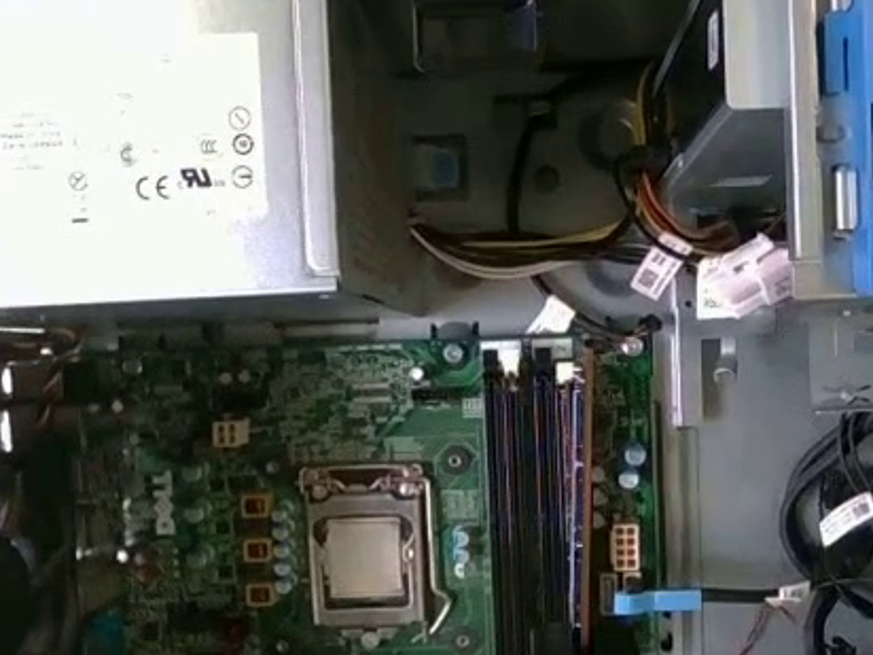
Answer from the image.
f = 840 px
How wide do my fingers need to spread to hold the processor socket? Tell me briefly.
Best guess: 2.0 inches.
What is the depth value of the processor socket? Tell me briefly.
13.4 inches.
